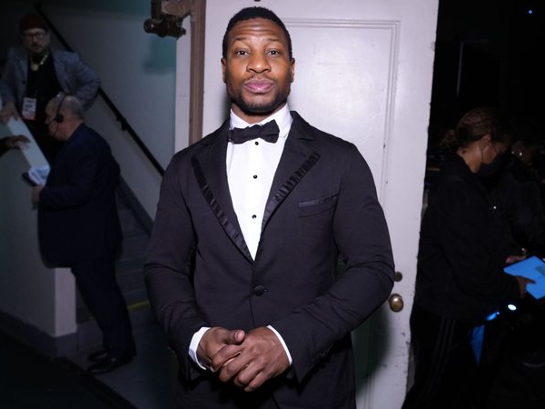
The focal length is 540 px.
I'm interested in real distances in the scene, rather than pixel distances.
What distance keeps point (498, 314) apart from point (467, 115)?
957 millimetres

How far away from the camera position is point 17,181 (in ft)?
13.5

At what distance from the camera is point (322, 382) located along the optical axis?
1461 mm

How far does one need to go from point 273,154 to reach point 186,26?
862mm

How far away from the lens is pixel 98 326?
421cm

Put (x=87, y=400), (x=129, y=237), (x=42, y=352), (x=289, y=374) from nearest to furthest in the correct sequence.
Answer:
(x=289, y=374)
(x=87, y=400)
(x=42, y=352)
(x=129, y=237)

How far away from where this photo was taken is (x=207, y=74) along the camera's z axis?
6.83 feet

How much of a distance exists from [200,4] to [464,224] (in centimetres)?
139

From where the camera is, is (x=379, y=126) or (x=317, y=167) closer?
(x=317, y=167)

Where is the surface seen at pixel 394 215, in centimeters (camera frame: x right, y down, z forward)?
(47, 4, 211)

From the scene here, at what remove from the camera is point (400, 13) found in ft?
6.51

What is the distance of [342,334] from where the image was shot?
131cm

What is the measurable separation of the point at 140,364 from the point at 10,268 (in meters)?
1.34

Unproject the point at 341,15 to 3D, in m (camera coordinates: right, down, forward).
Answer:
(0.26, -0.71, 2.04)

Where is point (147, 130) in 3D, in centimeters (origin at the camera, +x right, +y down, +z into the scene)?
(-125, -74, 543)

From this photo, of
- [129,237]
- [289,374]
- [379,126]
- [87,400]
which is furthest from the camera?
[129,237]

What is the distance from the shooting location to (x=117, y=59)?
552 cm

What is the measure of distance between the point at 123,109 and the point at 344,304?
4840 millimetres

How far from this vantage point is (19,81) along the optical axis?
4672 millimetres

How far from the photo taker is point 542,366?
4097 millimetres

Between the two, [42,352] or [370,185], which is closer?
[370,185]

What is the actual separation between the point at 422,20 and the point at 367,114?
0.39 meters

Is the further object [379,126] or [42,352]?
[42,352]
